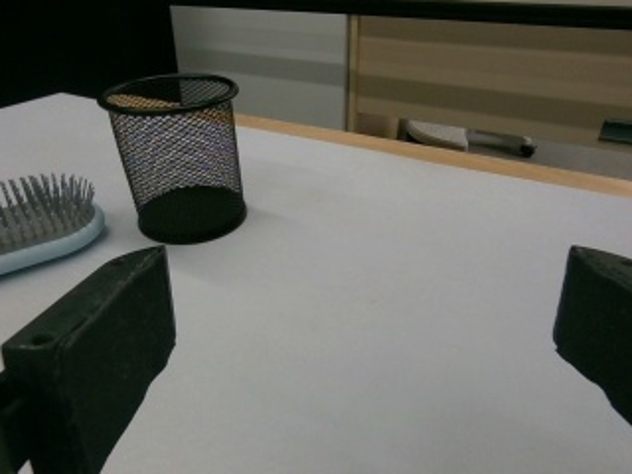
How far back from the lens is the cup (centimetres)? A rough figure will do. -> 27 centimetres
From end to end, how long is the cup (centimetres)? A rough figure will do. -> 13 centimetres
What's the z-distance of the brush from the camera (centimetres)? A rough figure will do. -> 28 centimetres
